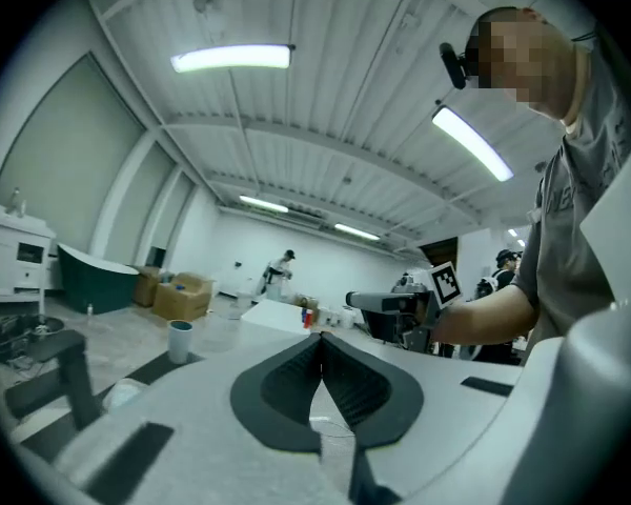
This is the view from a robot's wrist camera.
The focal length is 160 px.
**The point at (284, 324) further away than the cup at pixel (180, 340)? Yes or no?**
yes

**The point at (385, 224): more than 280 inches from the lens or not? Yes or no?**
no

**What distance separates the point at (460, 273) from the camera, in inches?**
100.9 inches

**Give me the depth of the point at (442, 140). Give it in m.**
1.312 metres

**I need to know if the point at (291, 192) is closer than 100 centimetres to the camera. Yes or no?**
no

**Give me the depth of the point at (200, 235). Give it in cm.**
381.0 centimetres

